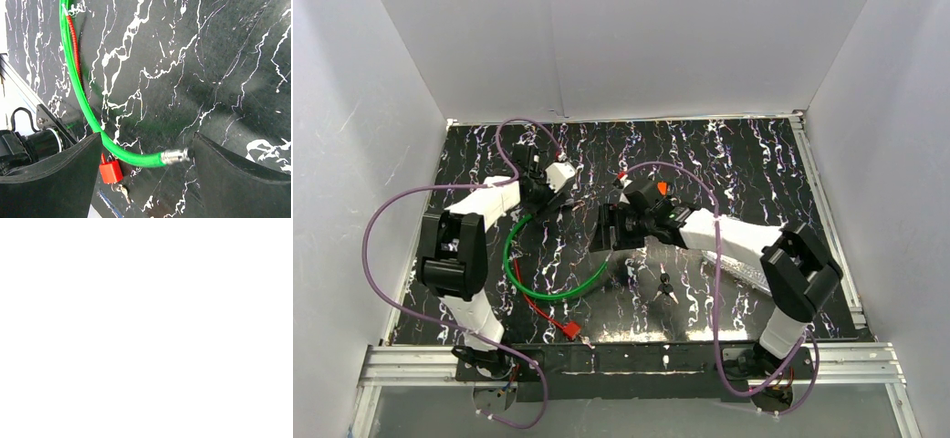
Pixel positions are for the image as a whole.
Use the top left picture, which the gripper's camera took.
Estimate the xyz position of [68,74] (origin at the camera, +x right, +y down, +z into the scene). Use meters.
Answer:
(-0.135, -0.060, 0.350)

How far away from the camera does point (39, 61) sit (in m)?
0.41

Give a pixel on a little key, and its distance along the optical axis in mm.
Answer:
[124, 193], 326 mm

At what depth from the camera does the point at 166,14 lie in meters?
0.20

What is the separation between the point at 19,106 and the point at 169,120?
0.50 m

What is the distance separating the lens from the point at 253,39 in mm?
159

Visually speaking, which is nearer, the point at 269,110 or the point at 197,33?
the point at 269,110

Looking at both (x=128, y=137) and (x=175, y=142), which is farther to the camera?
(x=128, y=137)

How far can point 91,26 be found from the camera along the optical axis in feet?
0.92

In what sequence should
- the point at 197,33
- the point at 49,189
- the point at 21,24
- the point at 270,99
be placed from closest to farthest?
the point at 49,189 < the point at 270,99 < the point at 197,33 < the point at 21,24

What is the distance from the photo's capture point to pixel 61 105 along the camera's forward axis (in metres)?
0.40

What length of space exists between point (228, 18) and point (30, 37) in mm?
397

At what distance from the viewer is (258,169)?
7.9cm

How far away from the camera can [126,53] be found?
9.88 inches

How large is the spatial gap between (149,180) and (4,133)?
0.878 feet

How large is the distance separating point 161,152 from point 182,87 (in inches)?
3.50

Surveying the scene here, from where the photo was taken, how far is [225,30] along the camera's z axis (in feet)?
0.56

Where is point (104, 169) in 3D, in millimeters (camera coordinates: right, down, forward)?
(-65, 97, 314)
